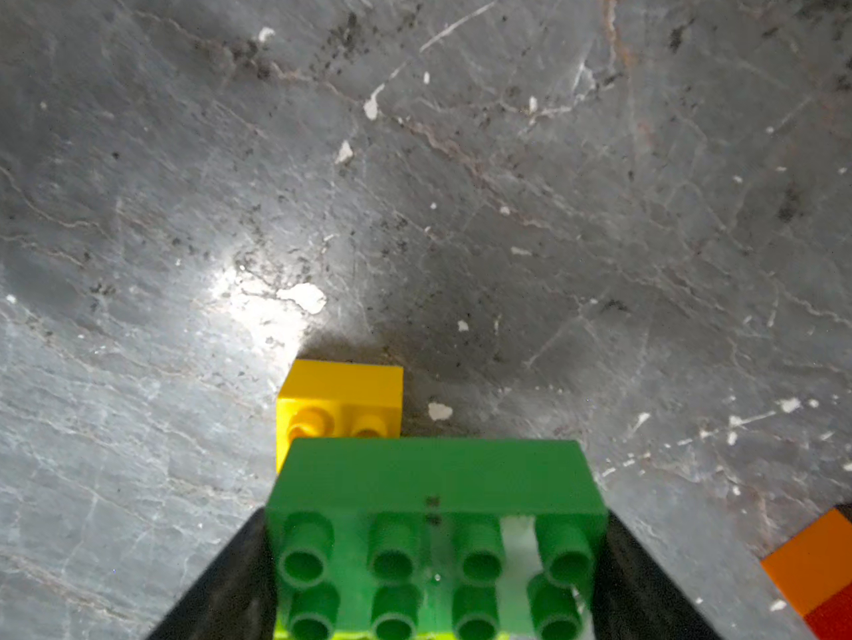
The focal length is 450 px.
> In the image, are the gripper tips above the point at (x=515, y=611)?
yes
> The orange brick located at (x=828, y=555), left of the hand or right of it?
right
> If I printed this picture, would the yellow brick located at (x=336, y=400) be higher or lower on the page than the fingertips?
higher
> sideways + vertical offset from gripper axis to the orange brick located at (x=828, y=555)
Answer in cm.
13.0 centimeters to the right, then 5.9 centimeters down
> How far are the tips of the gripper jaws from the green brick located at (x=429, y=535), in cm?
0.8 centimeters
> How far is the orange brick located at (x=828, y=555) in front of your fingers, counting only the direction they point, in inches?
1.4 inches
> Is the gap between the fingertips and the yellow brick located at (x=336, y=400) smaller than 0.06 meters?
yes
